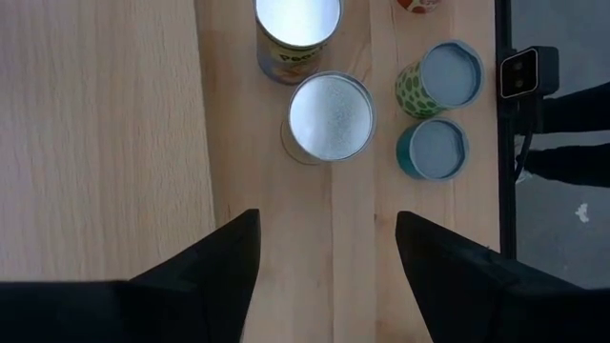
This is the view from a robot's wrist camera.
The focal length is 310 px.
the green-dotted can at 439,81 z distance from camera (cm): 29
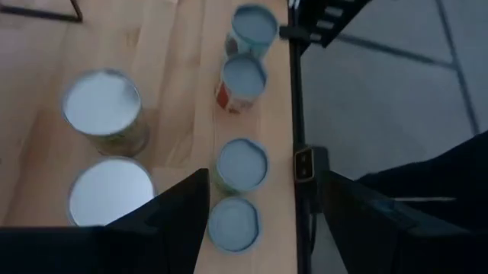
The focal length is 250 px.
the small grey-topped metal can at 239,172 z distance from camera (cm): 29
